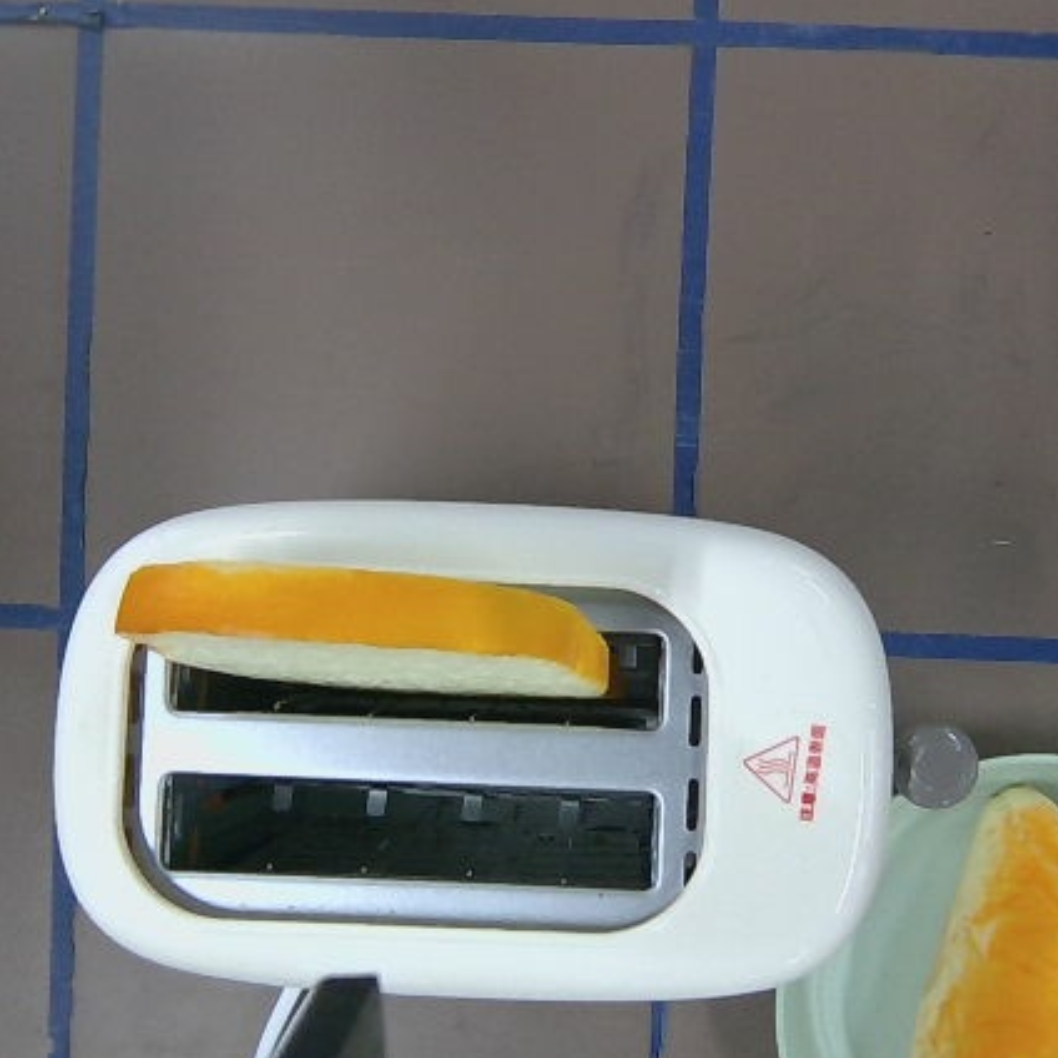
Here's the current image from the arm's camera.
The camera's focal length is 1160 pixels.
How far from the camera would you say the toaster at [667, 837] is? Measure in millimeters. About 304 mm.
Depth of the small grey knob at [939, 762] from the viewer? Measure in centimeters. About 32.6 cm.
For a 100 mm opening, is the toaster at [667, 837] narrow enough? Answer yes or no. No.
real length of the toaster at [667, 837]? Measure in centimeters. About 21.8 cm.
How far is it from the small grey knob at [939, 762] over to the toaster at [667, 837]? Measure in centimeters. About 8.1 cm.
